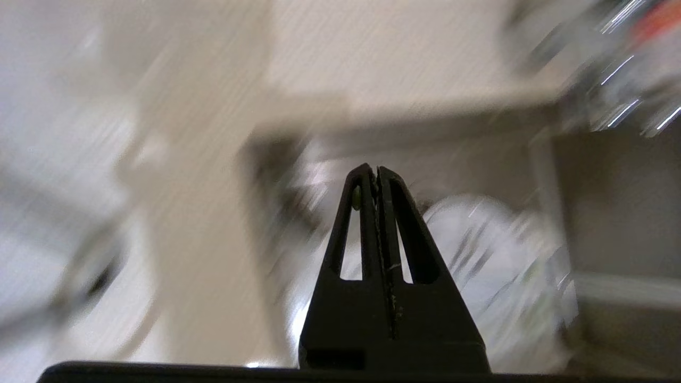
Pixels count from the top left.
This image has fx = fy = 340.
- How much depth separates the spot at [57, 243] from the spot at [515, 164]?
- 0.122 m.
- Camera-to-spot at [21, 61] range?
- 0.192 m.
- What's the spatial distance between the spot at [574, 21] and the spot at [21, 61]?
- 0.352 m.
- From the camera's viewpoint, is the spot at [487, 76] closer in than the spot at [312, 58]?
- No.
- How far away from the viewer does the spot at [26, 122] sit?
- 0.190 m.
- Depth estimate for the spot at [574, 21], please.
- 0.239 m.
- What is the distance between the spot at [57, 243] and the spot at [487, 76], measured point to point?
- 0.328 m.
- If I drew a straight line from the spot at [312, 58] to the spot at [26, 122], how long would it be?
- 0.174 m.
